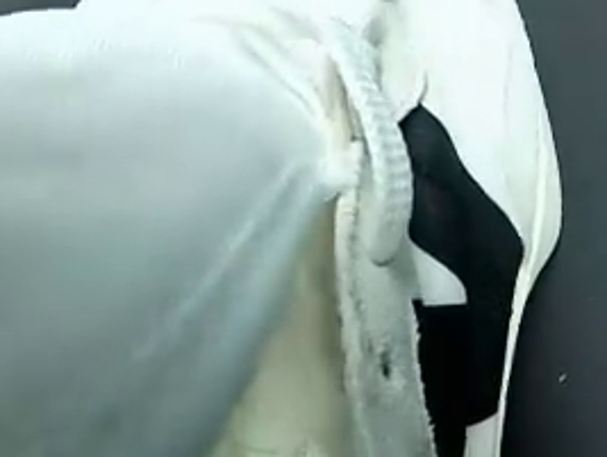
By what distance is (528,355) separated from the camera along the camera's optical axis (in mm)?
131

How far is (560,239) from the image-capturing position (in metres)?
0.13

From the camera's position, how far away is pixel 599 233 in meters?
0.13

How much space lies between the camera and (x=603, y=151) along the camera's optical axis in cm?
13.2

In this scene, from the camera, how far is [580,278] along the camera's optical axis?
5.07 inches

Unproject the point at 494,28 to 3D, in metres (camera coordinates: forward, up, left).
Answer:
(0.143, 0.070, -0.059)

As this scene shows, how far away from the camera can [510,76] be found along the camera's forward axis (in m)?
0.14

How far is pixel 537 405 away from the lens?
0.418 ft

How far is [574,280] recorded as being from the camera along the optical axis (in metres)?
0.13

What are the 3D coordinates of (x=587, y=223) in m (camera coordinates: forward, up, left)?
(0.131, 0.004, -0.088)

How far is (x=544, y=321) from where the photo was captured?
0.13 m

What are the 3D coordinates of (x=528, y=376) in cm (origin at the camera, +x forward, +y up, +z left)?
(13.0, -4.5, -6.8)
